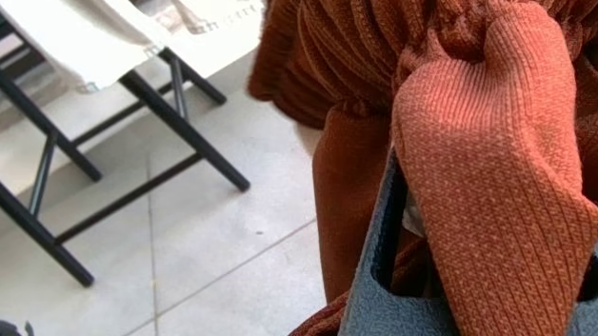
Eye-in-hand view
For my depth test, please say which of point (200, 286) and point (237, 88) is the farther object. Reply in plain English.

Point (237, 88) sits farther back.

